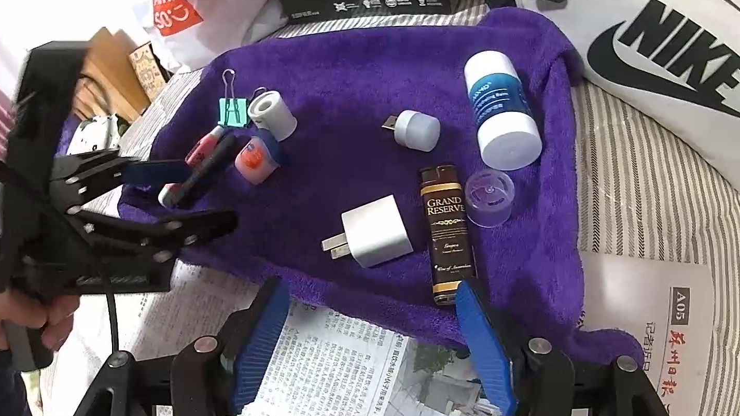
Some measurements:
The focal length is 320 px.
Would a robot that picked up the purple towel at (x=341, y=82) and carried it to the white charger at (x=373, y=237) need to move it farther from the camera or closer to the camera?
closer

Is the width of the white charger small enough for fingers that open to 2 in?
Yes

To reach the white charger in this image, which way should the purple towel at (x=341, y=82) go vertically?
down

